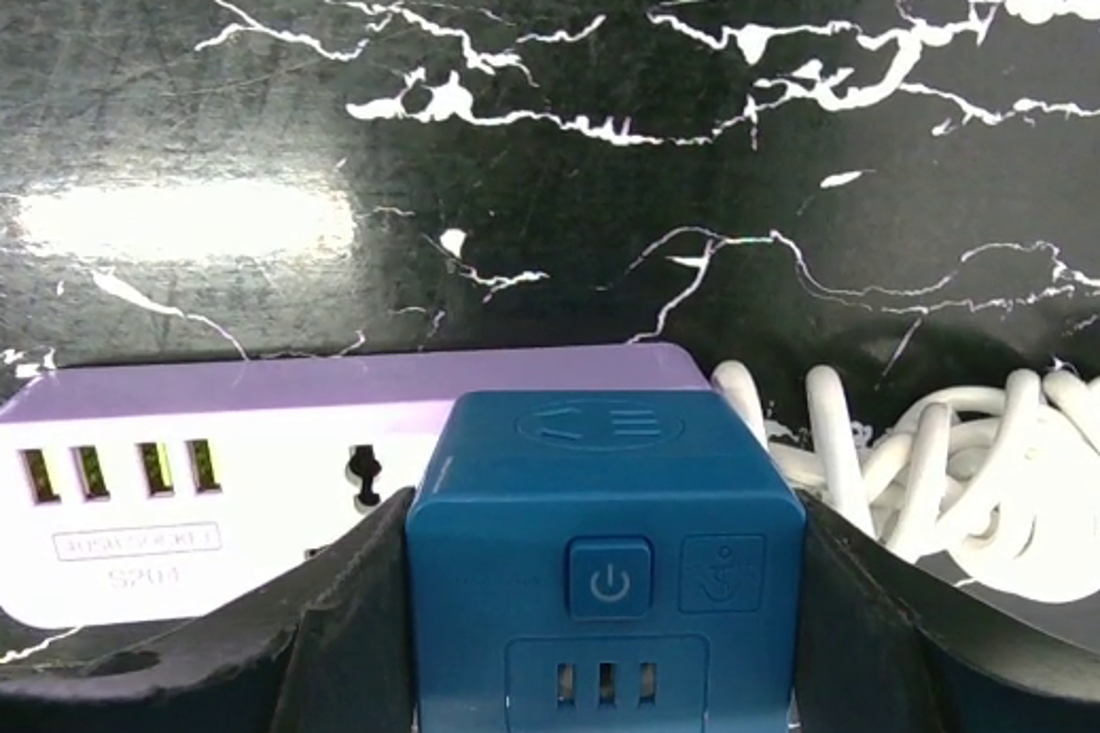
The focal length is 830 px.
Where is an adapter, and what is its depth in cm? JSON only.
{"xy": [149, 492], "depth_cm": 17.0}
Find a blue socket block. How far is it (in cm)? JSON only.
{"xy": [605, 539], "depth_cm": 11.4}
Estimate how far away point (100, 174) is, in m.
0.176
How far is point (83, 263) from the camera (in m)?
0.182
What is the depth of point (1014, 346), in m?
0.229
